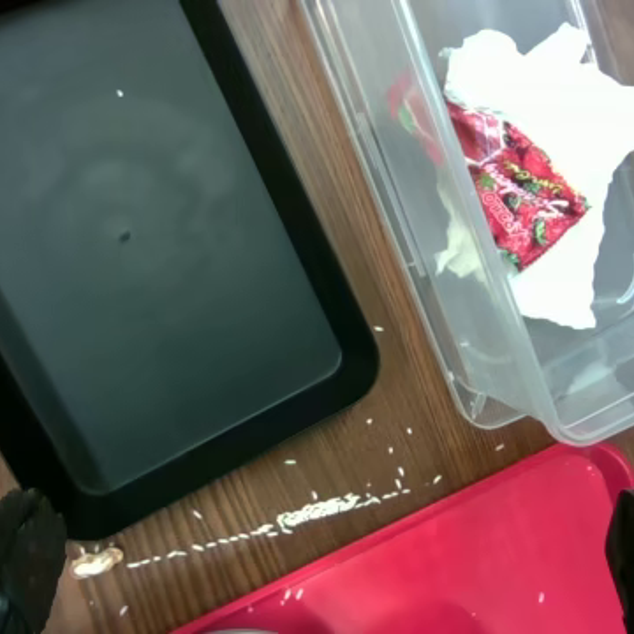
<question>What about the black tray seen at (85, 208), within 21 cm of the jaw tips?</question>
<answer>Nope.</answer>
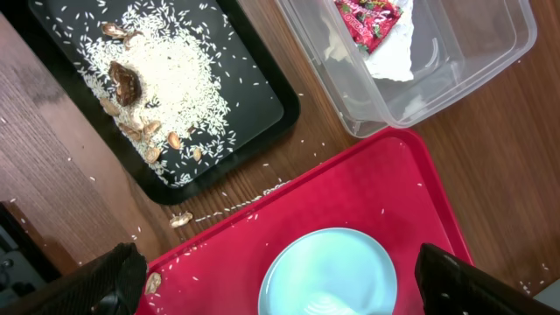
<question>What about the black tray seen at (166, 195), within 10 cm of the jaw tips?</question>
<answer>Nope.</answer>
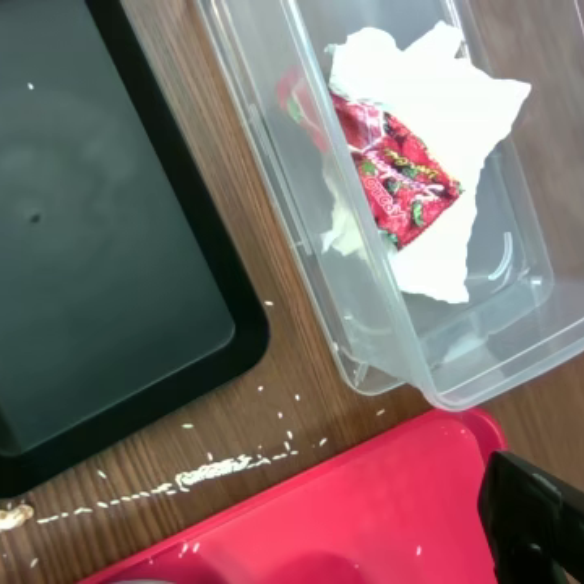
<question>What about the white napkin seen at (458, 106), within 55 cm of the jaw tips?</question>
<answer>Yep.</answer>
